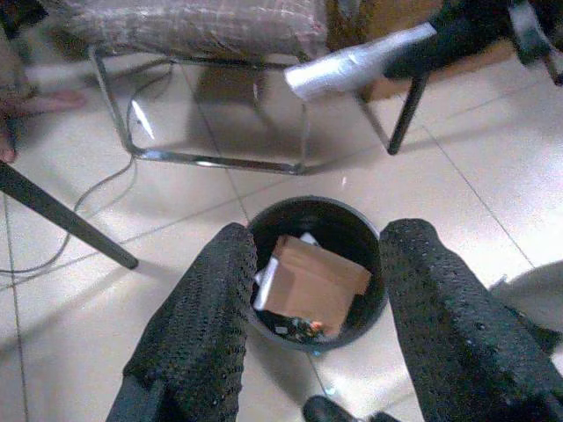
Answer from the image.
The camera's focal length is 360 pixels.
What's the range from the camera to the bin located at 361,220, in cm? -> about 60 centimeters
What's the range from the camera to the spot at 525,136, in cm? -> about 96 centimeters
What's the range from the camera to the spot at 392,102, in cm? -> about 102 centimeters
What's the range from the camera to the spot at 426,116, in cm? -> about 99 centimeters
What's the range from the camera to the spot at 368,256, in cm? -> about 63 centimeters
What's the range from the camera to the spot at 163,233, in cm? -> about 86 centimeters
